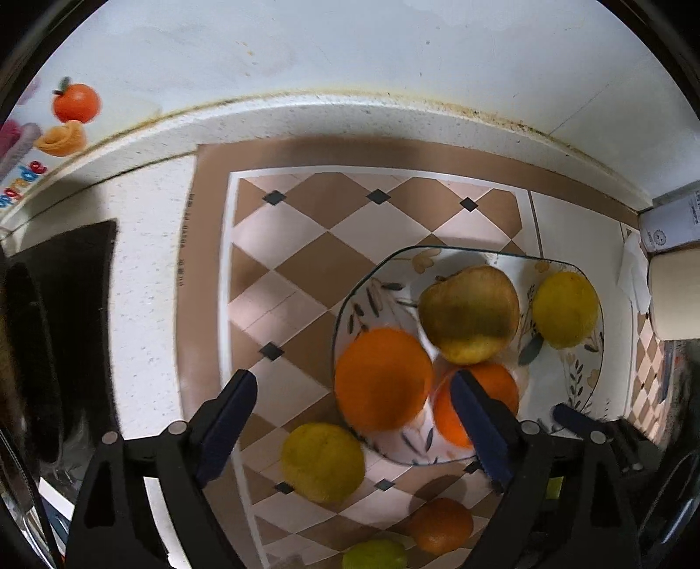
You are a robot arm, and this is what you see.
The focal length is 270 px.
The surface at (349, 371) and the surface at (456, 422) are 7.7 cm apart.
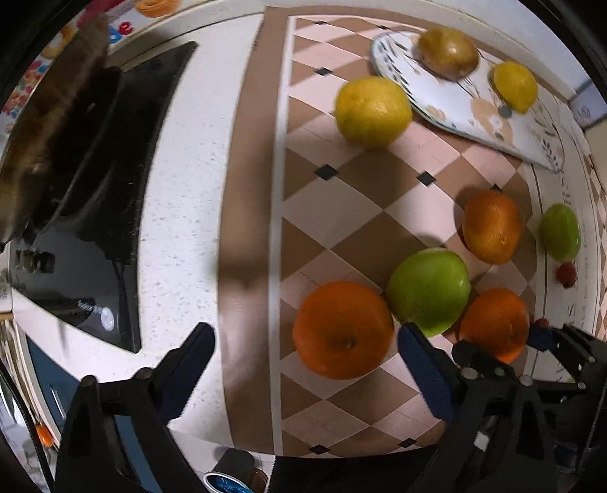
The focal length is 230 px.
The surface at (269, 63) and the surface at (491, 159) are 25.1 cm apart.
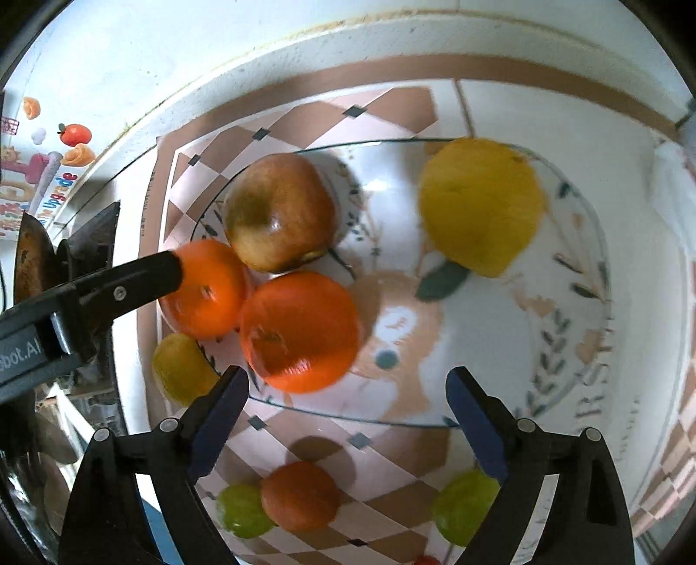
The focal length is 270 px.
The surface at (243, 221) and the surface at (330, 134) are 11.0 cm apart.
